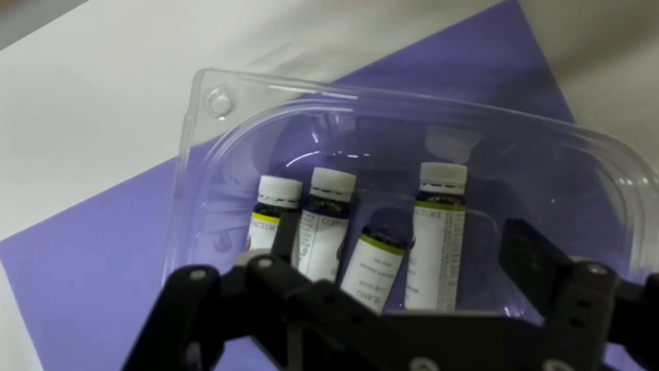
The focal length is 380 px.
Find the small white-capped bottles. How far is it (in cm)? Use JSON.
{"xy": [437, 247], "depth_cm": 18.0}
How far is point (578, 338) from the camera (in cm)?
7.9
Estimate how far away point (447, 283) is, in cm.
18.1
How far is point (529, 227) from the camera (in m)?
0.145
